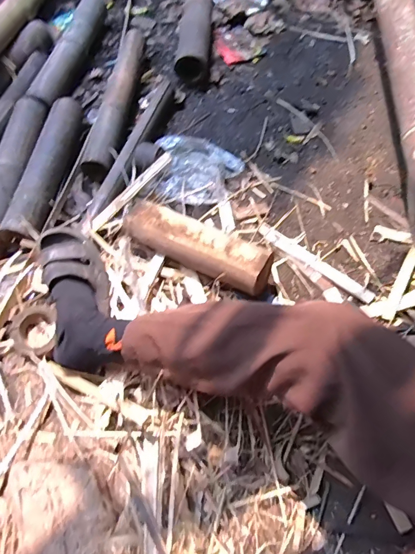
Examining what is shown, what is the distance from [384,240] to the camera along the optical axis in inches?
30.46

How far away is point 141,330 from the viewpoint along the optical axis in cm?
55.9

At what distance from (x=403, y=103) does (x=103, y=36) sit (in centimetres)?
87.0

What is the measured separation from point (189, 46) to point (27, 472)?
1.012 meters

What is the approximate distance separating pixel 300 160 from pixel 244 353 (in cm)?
56.5

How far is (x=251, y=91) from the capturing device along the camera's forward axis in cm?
101.2

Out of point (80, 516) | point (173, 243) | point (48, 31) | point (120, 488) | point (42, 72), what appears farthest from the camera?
point (48, 31)

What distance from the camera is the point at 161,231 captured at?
0.729 m

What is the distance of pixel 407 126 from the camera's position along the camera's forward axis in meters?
0.754

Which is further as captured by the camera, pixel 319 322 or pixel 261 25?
pixel 261 25

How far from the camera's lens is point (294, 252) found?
0.776 m

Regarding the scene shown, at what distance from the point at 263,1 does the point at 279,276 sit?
37.15 inches

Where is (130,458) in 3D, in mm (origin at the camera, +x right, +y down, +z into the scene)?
(-118, 279, 605)

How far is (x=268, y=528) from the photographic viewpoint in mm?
566

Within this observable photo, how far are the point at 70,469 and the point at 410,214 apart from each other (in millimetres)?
741

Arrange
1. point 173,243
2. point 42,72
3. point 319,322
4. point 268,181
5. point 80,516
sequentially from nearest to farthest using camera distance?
point 319,322 → point 80,516 → point 173,243 → point 268,181 → point 42,72

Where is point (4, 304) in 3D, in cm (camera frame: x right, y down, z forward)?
(-38.4, 5.2, 74.4)

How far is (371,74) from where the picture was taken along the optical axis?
1.004 metres

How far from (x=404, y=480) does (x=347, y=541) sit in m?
0.252

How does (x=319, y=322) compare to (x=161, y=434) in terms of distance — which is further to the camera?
(x=161, y=434)

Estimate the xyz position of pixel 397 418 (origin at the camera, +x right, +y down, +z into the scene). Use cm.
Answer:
(18.4, 13.7, 38.2)

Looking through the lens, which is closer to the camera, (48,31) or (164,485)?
(164,485)

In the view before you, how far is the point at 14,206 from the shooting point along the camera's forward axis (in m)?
0.750
